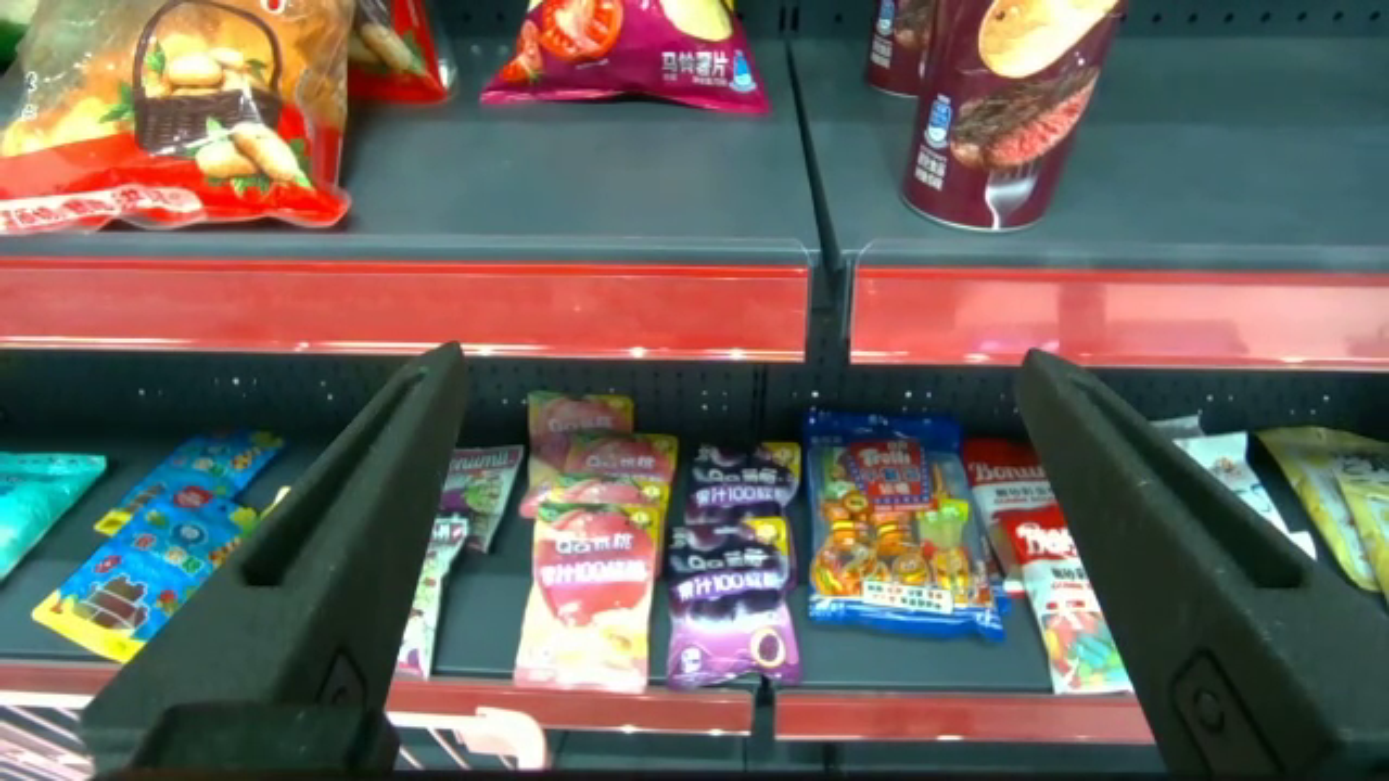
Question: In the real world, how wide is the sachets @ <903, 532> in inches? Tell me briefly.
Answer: 6.0 inches or so.

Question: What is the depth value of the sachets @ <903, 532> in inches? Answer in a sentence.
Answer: I'd estimate 25.3 inches.

